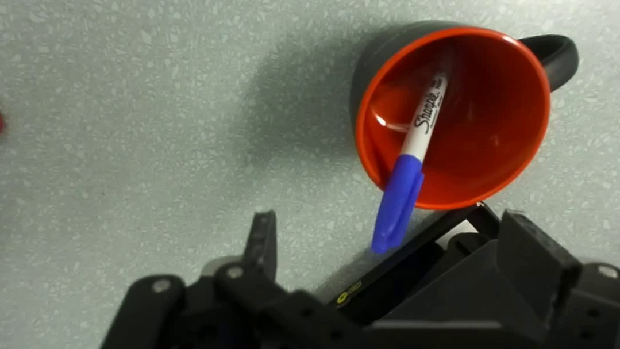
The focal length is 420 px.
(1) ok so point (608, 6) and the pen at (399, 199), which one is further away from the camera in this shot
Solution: Point (608, 6).
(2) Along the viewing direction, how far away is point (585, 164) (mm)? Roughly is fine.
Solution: 302 millimeters.
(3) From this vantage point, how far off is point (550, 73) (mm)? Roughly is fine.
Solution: 202 millimeters.
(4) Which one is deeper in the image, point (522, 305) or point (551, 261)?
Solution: Point (522, 305).
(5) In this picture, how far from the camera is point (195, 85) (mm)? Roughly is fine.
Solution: 273 millimeters.
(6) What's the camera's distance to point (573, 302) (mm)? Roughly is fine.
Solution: 96 millimeters.
